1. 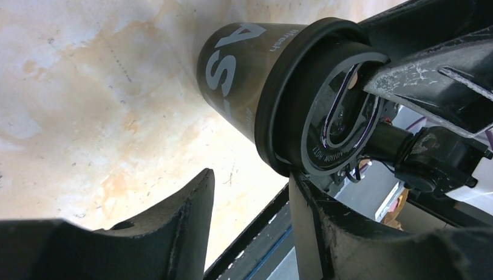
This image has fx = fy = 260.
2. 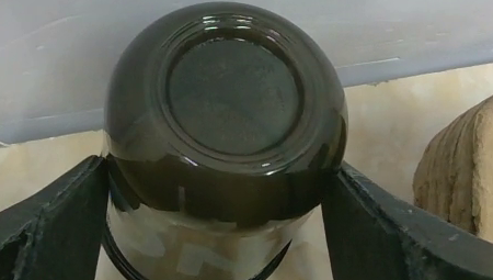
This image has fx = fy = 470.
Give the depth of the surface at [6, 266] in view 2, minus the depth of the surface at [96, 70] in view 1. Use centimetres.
-7.4 cm.

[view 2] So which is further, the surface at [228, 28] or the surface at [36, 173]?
The surface at [36, 173].

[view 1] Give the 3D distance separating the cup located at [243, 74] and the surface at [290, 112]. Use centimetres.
3.6 cm.

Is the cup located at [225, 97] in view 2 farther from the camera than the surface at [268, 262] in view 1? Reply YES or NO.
NO.

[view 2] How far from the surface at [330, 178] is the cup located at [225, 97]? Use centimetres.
3.6 cm.

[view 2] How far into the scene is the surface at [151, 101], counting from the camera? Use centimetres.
11.2 cm.

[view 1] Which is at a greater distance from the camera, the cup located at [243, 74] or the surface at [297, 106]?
The cup located at [243, 74].

